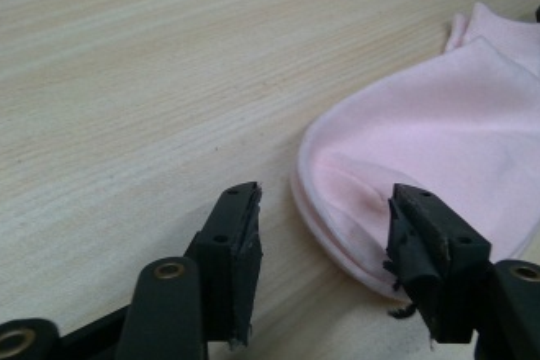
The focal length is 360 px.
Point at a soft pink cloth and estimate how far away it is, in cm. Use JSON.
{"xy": [481, 130], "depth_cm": 14.6}
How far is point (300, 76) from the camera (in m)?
0.146
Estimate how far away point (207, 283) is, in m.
0.070
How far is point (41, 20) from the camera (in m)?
0.128
